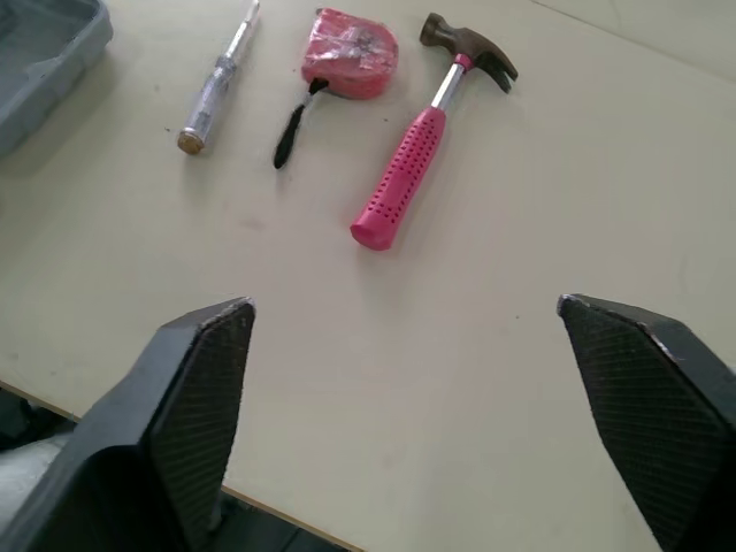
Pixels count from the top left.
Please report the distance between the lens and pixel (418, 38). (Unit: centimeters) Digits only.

30.6

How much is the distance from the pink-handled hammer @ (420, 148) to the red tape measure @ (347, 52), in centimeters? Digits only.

7.9

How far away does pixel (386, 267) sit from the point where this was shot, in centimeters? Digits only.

24.2

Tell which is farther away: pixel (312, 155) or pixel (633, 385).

pixel (312, 155)

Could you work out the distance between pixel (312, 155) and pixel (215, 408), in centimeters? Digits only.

20.9

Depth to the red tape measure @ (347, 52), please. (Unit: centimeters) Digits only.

27.5

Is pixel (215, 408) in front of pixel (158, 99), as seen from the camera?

yes

